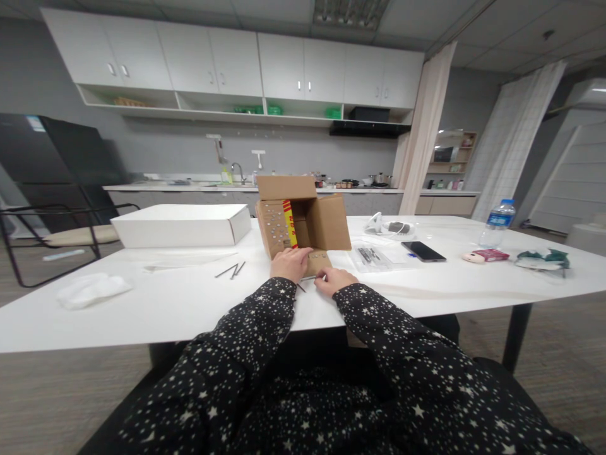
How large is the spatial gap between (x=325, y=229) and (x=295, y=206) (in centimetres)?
20.7

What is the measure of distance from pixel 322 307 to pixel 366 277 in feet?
0.51

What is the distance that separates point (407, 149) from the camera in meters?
2.27

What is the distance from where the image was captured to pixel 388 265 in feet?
1.74

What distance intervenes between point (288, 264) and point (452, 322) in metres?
0.58

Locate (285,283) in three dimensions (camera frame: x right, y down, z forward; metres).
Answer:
(-0.033, 0.149, 0.407)

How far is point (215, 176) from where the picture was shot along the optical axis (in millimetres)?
2885

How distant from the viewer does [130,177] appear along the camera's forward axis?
114.07 inches

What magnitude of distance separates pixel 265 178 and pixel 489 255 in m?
0.74

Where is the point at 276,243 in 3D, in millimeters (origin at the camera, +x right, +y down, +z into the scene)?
(-64, 55, 527)

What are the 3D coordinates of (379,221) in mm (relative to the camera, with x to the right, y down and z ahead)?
(331, -33, 814)

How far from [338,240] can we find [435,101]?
2320mm

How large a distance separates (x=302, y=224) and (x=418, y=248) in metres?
0.42

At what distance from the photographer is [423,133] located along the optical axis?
196.1 cm

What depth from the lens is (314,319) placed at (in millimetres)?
362

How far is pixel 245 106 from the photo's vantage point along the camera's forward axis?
2.29m

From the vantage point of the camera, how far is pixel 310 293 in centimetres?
43.1

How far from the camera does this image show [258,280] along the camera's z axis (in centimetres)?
51.1
